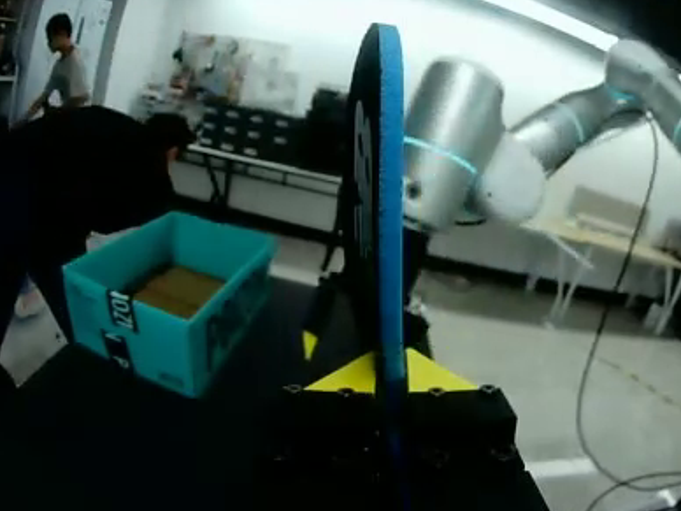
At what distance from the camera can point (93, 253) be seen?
0.597 meters

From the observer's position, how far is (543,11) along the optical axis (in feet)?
6.784

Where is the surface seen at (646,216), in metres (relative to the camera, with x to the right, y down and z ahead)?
(3.152, -0.309, 2.874)

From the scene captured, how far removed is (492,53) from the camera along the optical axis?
2645mm

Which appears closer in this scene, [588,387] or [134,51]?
[588,387]

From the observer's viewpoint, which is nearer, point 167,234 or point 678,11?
point 167,234

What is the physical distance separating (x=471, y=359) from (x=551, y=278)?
5.657ft

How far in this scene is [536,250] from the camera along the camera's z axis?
10.406 feet

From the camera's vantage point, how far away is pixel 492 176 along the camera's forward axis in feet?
1.246

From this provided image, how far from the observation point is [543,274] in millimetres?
3242

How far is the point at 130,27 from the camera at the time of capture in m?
2.502

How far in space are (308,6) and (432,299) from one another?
272.4 cm

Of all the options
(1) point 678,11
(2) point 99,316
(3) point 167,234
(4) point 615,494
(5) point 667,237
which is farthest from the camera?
(5) point 667,237

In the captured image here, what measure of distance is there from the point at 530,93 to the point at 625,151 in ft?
3.927

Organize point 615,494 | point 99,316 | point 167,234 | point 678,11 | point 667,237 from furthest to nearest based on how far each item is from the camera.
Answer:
1. point 667,237
2. point 678,11
3. point 615,494
4. point 167,234
5. point 99,316

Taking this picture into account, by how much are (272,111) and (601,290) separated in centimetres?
366.8

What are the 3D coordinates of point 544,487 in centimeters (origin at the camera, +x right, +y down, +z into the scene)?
(83.2, 106.2, 121.6)

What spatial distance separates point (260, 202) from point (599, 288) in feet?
11.723

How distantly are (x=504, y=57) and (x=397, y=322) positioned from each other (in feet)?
11.025

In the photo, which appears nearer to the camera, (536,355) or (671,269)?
(536,355)

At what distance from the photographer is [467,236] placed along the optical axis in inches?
126.63

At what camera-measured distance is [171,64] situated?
302.1cm

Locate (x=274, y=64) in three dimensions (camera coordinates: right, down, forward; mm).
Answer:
(-618, -1623, 2875)
